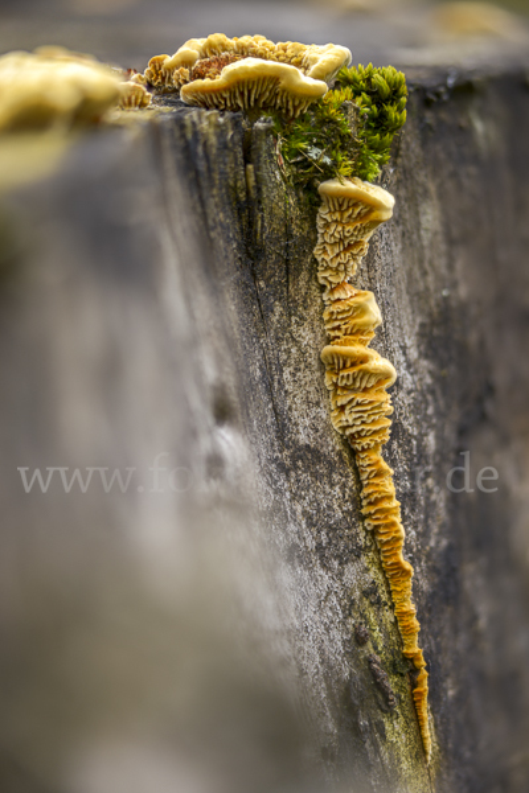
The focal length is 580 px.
Q: What is the longest dimension of the vertical line of fungi?
[A] 266 mm
[B] 48 mm
[C] 150 mm
[D] 84 mm
A: C
Q: From end to end, how long is the pale cream fungus cap @ <360, 194>, in mm?
A: 18 mm
Q: The vertical line of fungi width, in mm?
A: 17 mm
Q: How long does the green moss clump @ <345, 128> measure from end to end?
[A] 21 mm
[B] 69 mm
[C] 12 mm
[D] 38 mm
A: D
